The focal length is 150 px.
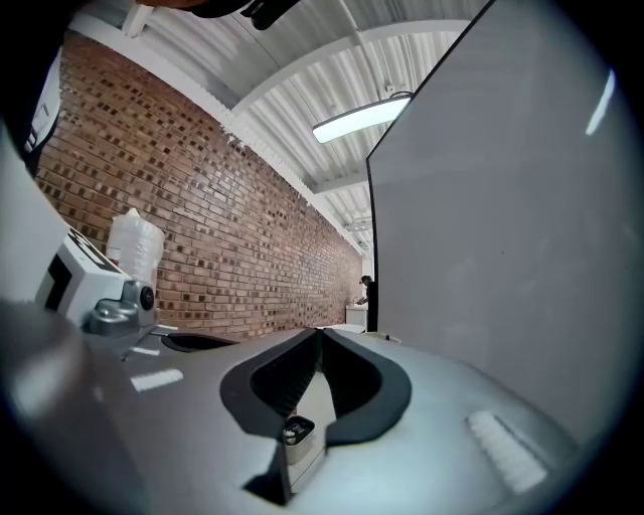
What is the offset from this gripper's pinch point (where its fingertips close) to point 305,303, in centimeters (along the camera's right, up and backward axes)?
(-22.0, -63.5, -198.2)

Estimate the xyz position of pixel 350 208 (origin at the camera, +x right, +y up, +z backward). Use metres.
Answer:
(0.693, 1.094, -3.474)

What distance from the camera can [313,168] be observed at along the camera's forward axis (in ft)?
7.475

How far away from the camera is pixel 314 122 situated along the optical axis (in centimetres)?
150.2

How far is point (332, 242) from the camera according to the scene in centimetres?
310.6

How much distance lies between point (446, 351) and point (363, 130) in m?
2.268

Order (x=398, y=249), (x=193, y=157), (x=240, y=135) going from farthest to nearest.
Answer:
(x=240, y=135)
(x=193, y=157)
(x=398, y=249)

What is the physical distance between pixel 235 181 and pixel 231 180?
0.044 meters

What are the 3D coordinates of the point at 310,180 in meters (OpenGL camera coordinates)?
(-0.197, 1.334, -2.560)

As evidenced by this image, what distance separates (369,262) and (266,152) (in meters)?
4.133

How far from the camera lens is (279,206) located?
1750 millimetres

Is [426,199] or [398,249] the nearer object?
[426,199]

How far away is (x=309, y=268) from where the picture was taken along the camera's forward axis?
2.262 m

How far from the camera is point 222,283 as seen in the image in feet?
3.532

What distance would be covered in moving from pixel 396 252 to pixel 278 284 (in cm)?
145.6

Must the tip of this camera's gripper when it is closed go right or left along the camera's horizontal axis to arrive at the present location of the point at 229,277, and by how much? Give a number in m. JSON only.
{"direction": "left", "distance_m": 0.751}

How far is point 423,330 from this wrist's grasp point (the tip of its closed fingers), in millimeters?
339

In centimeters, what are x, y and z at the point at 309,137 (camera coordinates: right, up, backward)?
(-15.9, 156.3, -171.9)

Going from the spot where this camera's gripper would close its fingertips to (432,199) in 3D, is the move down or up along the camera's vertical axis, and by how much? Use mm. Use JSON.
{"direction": "up", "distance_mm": 191}

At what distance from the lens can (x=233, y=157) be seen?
1179 millimetres

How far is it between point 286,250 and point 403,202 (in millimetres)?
1558

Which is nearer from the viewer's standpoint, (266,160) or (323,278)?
(266,160)

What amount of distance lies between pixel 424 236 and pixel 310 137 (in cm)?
209.0

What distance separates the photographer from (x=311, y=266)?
2315mm

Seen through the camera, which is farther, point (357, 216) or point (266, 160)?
point (357, 216)

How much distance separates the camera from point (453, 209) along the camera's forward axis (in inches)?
10.35

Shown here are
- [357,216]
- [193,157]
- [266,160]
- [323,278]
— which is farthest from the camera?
[357,216]
